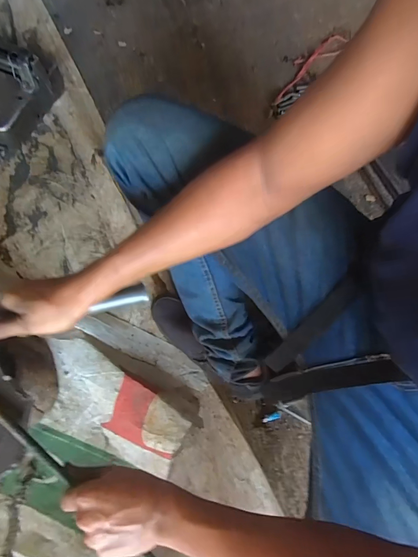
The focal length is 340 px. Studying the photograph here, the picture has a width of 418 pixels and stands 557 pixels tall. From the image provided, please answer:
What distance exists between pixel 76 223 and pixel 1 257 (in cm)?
17.6

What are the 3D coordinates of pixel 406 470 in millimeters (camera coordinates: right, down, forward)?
(206, 204, 374)

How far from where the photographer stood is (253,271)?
1.415 ft

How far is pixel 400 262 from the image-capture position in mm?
290

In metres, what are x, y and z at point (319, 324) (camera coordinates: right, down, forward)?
(0.128, 0.057, 0.419)

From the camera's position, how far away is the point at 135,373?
62.2cm

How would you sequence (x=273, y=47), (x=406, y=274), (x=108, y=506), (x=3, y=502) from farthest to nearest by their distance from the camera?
(x=273, y=47), (x=3, y=502), (x=108, y=506), (x=406, y=274)

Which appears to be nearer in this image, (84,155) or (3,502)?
(3,502)

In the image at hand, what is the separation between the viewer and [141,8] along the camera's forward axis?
1.049 meters

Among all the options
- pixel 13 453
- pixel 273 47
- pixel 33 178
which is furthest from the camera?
pixel 273 47

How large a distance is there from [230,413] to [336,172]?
479 millimetres

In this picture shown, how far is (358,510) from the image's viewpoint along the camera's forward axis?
37.2 centimetres

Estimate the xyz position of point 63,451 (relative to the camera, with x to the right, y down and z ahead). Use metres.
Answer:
(-0.258, 0.307, 0.570)

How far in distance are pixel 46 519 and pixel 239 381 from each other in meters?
0.394

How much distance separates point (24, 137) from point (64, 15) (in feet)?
1.529

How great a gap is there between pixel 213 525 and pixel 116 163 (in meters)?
0.414

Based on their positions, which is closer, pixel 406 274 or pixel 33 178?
pixel 406 274

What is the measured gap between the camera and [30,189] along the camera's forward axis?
30.19 inches

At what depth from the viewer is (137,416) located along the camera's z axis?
1.899ft

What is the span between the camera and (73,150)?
0.833 meters

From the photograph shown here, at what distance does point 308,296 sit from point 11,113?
818 millimetres

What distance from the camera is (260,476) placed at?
596 millimetres
